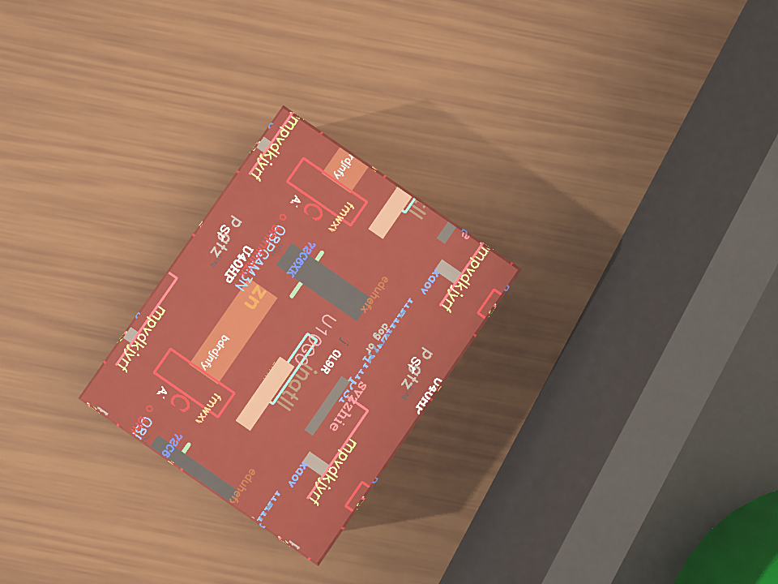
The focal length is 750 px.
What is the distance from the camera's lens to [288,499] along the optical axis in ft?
0.614

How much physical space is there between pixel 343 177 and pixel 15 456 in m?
0.126

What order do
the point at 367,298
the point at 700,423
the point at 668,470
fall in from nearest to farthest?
the point at 668,470
the point at 367,298
the point at 700,423

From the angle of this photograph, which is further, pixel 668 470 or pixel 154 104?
pixel 154 104

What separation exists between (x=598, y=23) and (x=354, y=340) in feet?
0.392

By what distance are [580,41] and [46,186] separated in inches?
6.38

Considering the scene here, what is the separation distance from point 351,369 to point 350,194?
44 mm

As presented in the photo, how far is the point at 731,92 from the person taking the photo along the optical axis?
0.187 meters

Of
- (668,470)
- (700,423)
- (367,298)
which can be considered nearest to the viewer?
(668,470)

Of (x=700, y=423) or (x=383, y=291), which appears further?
(x=700, y=423)

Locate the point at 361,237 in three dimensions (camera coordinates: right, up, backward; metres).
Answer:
(-0.007, 0.014, -0.189)

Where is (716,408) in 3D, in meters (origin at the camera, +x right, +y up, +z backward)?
(0.094, -0.033, -0.213)

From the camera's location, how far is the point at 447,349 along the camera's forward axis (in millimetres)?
188

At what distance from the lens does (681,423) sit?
5.58 inches

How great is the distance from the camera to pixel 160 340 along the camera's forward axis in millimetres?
188

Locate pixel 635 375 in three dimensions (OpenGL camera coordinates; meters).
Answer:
(0.049, -0.017, -0.150)

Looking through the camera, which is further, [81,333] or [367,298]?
[81,333]

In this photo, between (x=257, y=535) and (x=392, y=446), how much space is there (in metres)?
0.057

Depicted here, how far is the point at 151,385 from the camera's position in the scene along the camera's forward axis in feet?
0.617

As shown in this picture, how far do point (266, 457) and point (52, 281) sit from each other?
0.282 feet

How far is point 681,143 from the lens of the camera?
0.208 meters

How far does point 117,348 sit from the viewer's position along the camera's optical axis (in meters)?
0.188

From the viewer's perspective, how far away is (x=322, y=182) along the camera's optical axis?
190 millimetres
